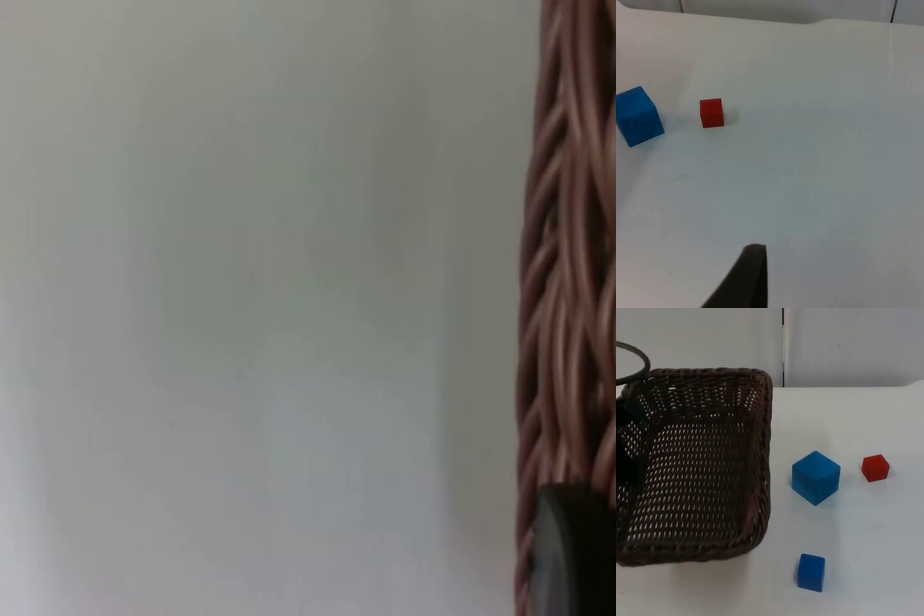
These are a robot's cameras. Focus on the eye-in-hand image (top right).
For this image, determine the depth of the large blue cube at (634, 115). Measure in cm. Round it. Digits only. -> 50
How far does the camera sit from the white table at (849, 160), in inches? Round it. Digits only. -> 20
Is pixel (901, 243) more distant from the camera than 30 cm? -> yep
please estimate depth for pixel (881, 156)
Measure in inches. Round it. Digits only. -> 20
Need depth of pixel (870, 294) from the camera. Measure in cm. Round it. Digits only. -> 39
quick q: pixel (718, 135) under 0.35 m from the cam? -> nope
